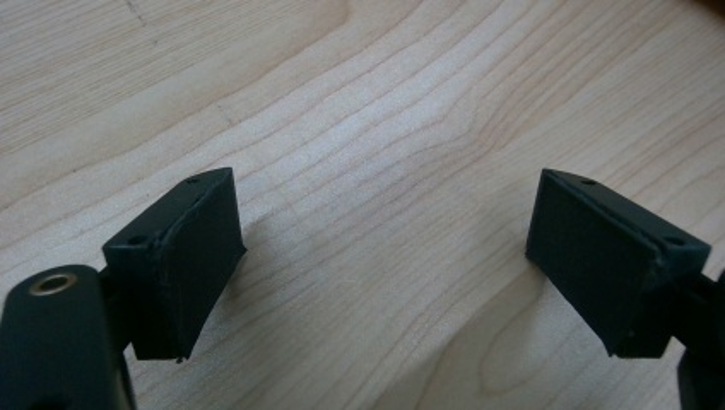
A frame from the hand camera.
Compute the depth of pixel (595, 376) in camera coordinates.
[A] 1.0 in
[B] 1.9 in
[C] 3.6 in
[C]
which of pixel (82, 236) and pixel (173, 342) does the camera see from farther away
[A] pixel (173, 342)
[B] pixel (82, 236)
[B]
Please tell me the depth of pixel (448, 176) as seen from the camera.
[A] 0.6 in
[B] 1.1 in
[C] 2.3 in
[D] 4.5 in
[D]
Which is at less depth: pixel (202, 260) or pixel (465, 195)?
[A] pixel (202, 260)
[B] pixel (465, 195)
[A]
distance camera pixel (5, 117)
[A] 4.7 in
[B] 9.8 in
[A]
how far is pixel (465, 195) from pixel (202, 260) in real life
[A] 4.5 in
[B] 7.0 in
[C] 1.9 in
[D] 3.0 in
[D]
